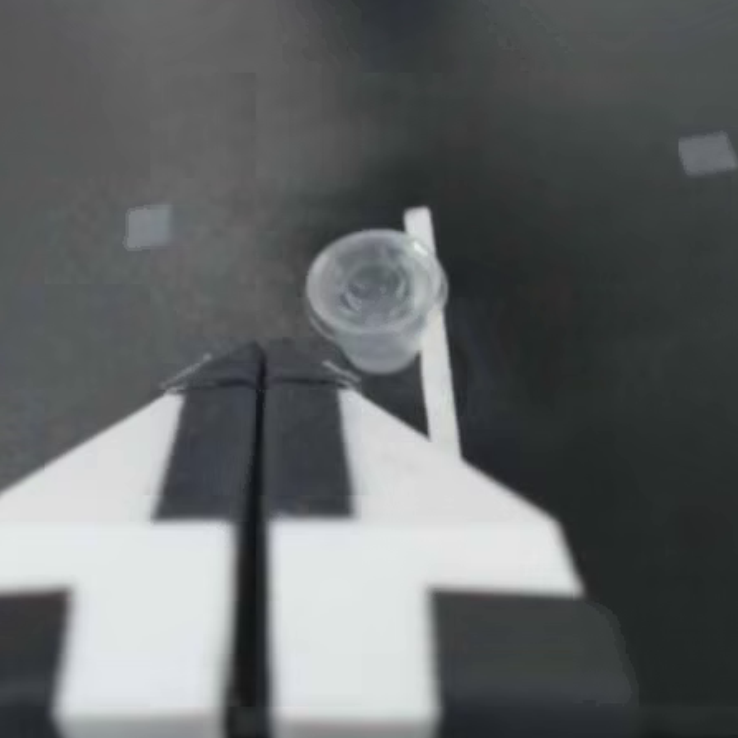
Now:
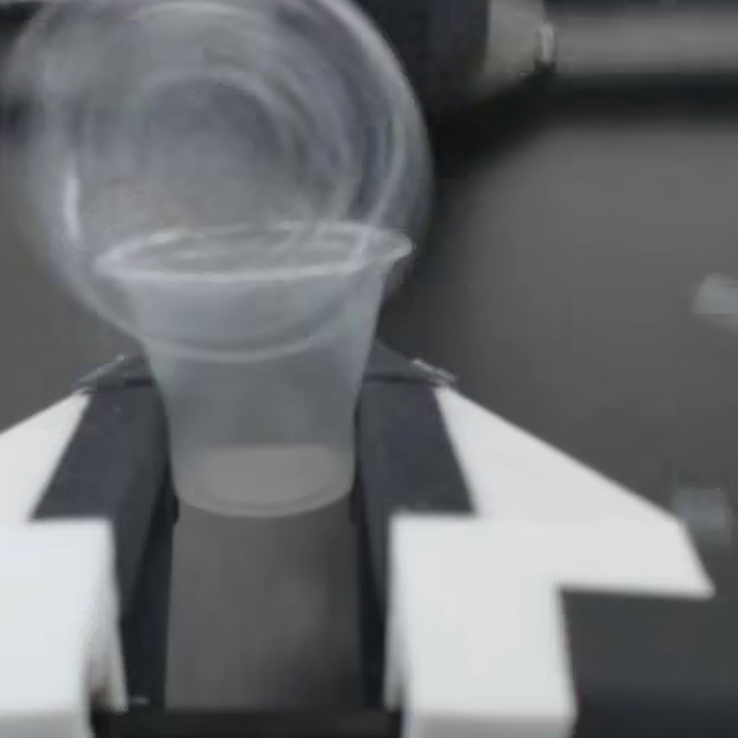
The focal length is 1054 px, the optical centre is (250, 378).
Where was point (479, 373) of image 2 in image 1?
[484, 47]
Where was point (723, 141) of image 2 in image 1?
out of view
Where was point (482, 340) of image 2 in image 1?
[484, 12]
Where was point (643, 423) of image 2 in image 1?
[647, 74]
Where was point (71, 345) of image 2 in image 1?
[83, 81]
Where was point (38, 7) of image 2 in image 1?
out of view
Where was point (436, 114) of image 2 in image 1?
out of view
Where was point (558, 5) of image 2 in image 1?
out of view
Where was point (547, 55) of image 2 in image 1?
out of view
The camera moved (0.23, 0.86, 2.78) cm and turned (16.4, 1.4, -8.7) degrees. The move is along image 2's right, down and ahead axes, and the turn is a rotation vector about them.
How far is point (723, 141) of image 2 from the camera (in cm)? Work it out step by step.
Match in image 1: out of view, so can't triangulate
Estimated depth ~ 58.6 cm
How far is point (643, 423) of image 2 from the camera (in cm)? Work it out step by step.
Match in image 1: (647, 74)
Lens distortion: small
Corrected for the turn = (647, 74) rotated by (-16.4, -1.4, 8.7) degrees = (623, 442)
Shift in x = 623 - 643 = -20 px
Pixels from centre = 623 - 250 = 373 px
Depth = (focal length * move right - pixels from centre * move ahead) / shift = (1054 * 0.23 - 373 * 2.78) / (-20) = (242.42 - 1036.94) / (-20) = -794.52 / (-20) = 39.7 cm
